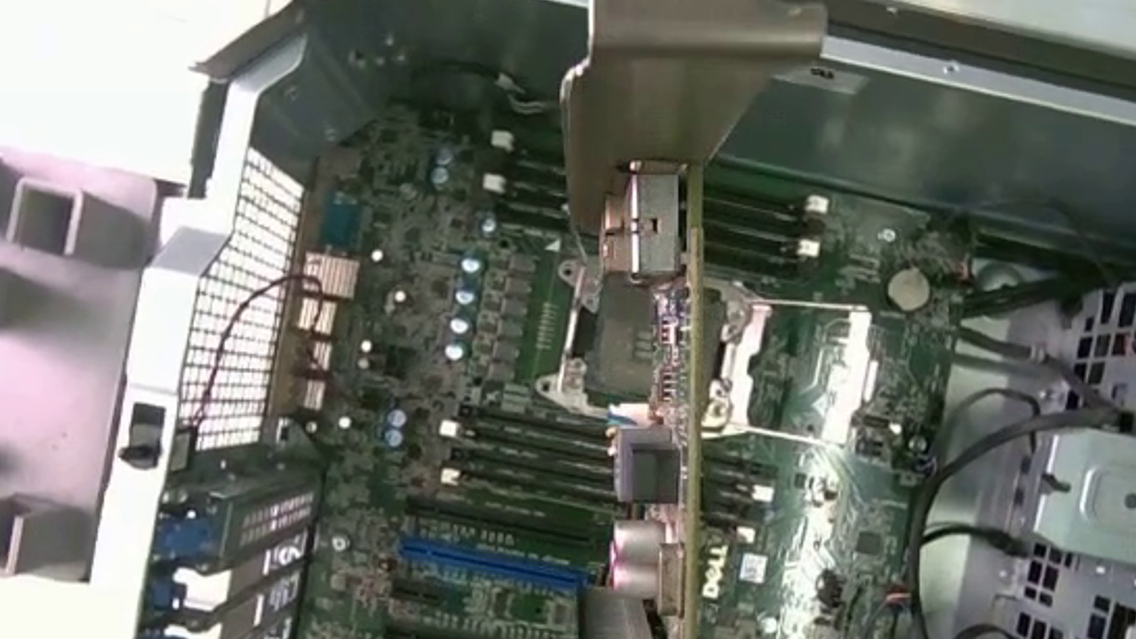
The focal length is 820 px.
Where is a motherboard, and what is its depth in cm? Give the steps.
Position in the image: (473, 381)
Opposite edges: (293, 419), (927, 474)
Apparent span = √((927 − 293)² + (474 − 419)²) = 636 px
Real span ≈ 30.1 cm
Distance = focal length × real span / apparent span = 820 × 30.1 / 636 = 38.8 cm
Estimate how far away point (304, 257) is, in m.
0.359
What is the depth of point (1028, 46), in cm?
23.9
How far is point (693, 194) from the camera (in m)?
0.119
